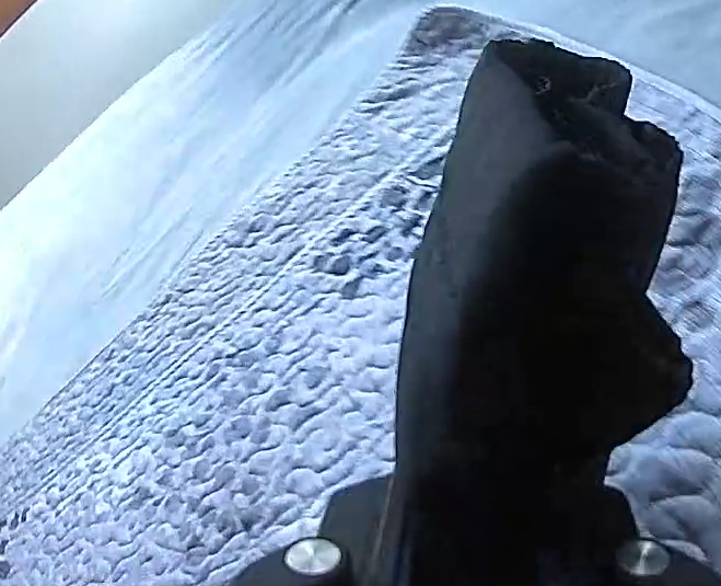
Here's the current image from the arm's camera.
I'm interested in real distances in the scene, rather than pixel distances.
Straight-line distance, the point at (227, 59) to the point at (32, 445): 29.5 inches.
The camera is separated from the point at (32, 445) by 28.9 inches.
Looking through the camera, the point at (406, 266) is about 19.3 inches away.
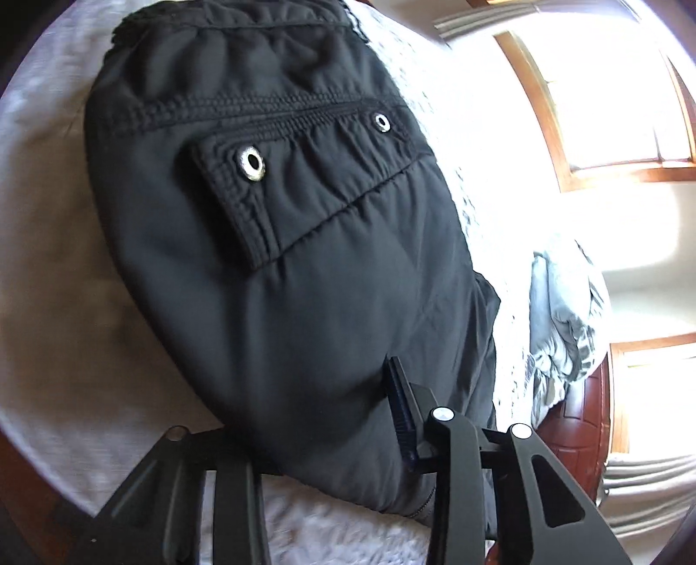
Straight-line distance, the point at (560, 189) to the point at (499, 261): 62.6 inches.
The camera is separated from the point at (536, 278) by 44.5 inches.
Looking through the camera, the point at (338, 73) is about 4.7 inches away.
